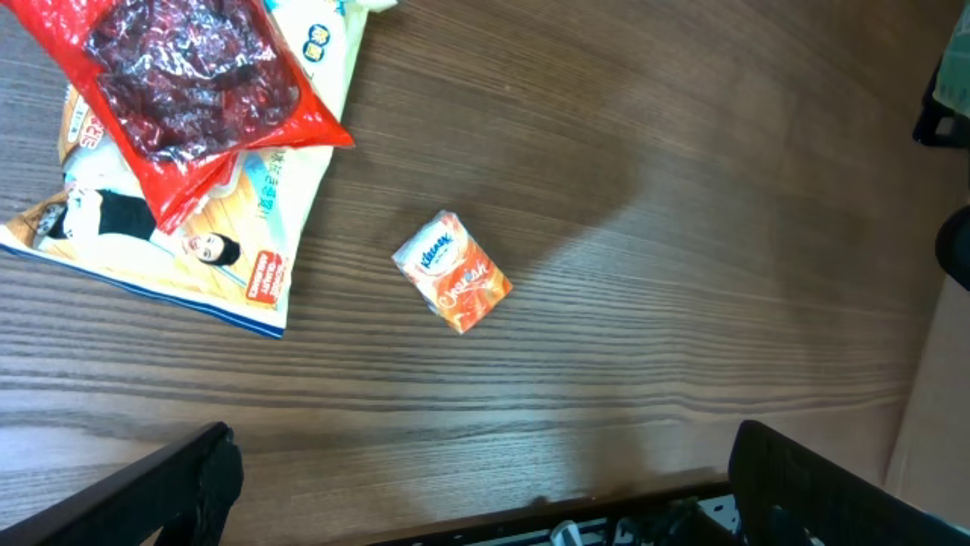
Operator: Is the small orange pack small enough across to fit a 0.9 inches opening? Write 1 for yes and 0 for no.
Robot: 0
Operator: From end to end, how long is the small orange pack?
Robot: 2.9 inches.
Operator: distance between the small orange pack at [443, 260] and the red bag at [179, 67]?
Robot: 6.9 inches.
